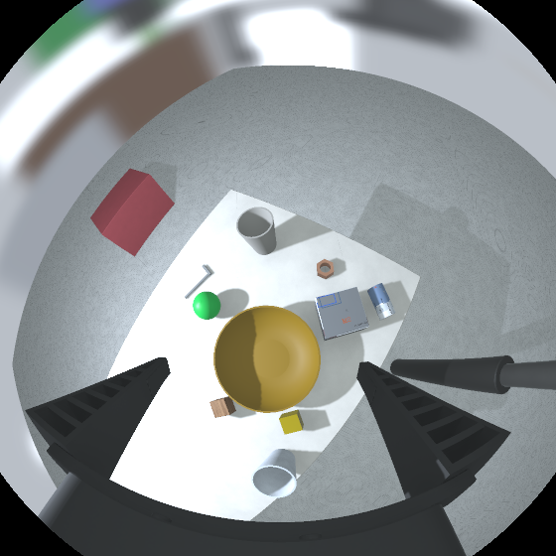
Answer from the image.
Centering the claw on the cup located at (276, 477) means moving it 0.6 centimeters right and 32.6 centimeters down.
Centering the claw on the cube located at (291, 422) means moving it 3.1 centimeters right and 22.2 centimeters down.
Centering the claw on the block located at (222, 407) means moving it 9.1 centimeters left and 21.7 centimeters down.
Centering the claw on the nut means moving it 10.7 centimeters right and 2.1 centimeters up.
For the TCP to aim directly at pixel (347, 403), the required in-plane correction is 13.2 centimeters right and 20.9 centimeters down.
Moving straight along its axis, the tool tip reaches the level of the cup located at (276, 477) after 9.7 centimeters.
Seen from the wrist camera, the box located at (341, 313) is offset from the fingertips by 11.1 centimeters right.
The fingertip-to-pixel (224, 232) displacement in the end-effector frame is 12.0 centimeters left, 8.9 centimeters up and 40.6 centimeters forward.
